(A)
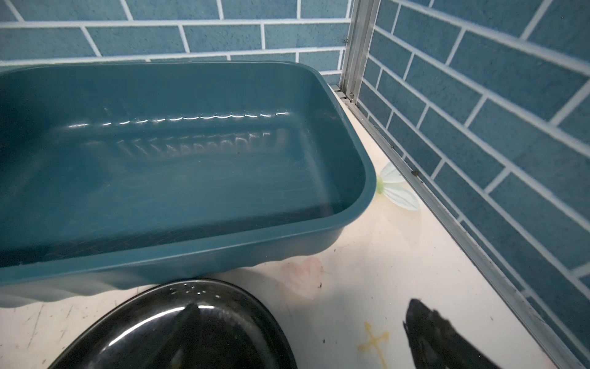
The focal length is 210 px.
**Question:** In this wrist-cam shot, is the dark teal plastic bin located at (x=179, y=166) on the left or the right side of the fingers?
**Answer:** left

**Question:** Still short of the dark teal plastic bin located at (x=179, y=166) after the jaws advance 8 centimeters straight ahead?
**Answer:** Yes

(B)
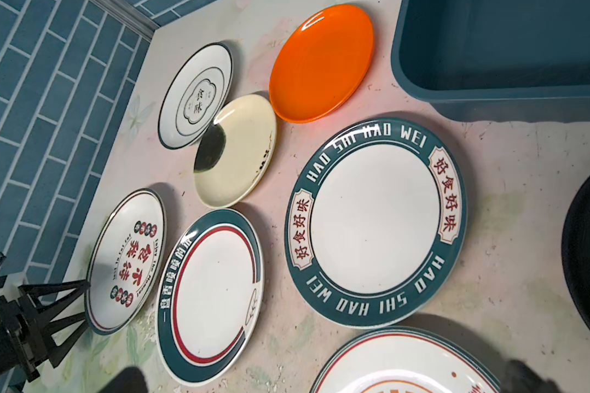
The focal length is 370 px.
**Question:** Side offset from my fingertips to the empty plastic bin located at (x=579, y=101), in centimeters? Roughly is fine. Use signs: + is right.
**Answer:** 16

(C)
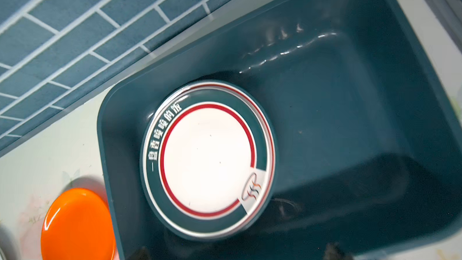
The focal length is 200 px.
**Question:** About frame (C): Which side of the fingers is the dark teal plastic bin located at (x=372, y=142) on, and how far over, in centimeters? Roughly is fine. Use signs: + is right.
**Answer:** 17

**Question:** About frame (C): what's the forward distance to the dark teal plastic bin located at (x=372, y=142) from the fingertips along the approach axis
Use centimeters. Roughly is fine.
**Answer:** 15

